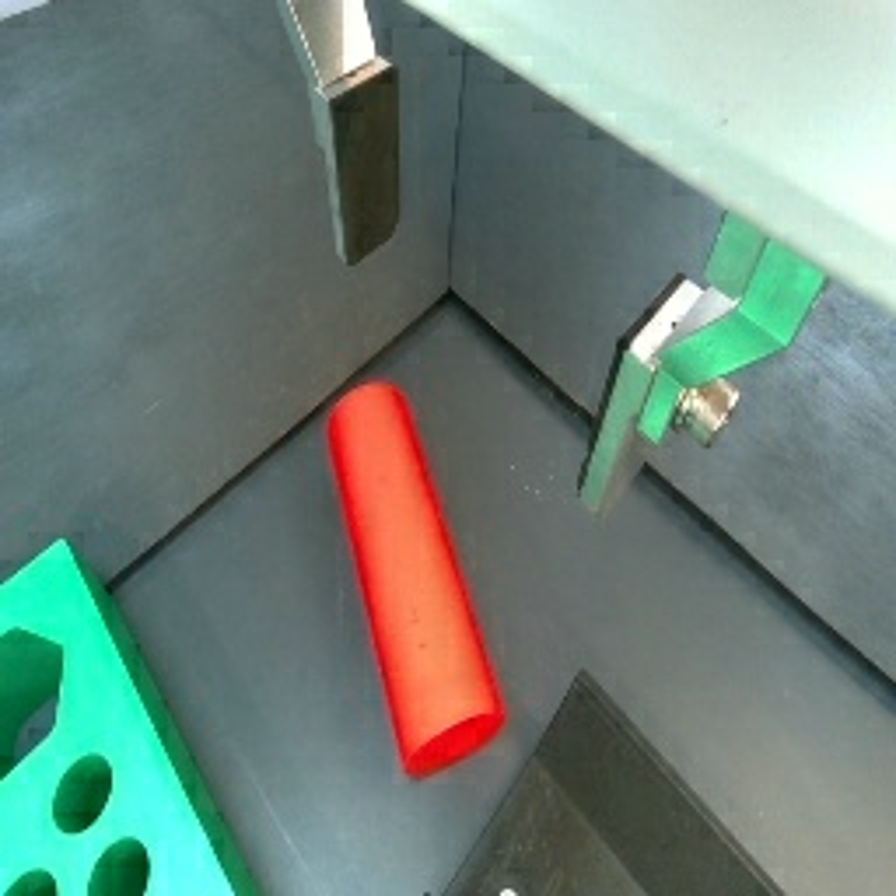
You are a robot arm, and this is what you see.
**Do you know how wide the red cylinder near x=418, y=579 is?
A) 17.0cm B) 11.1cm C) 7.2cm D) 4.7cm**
D) 4.7cm

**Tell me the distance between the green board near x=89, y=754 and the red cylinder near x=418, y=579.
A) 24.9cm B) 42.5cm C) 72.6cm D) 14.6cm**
D) 14.6cm

